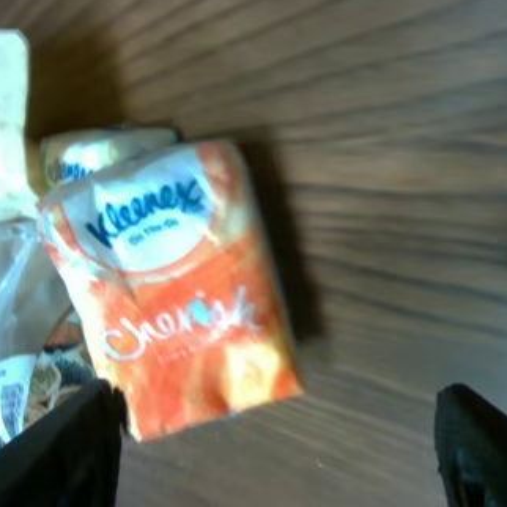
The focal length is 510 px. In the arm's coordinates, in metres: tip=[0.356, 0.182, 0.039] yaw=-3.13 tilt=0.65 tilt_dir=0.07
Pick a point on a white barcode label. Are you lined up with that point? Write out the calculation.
White barcode label: at (3, 375)
Where the gripper would land, going straight down: (410, 289)
Offset right in the picture ≈ -0.134 m
Offset up in the picture ≈ -0.064 m
Picture right, in the arm's axes = (cos(yaw), sin(yaw)) = (cos(-3.13), sin(-3.13)) = (-1.000, -0.012)
Picture up, in the arm's axes = (-sin(yaw), cos(yaw)) = (0.012, -1.000)
Move = offset right × picture right + offset up × picture up = -0.134 × (-1.000, -0.012) + (-0.064) × (0.012, -1.000) = (0.133, 0.066) m
New position = tip + move = (0.356, 0.182) + (0.133, 0.066) = (0.489, 0.248) m
Length of the move = √(0.133² + 0.066²) = 0.148 m
Lined up (within 0.02 m)? 0.148 ≥ 0.02, so no
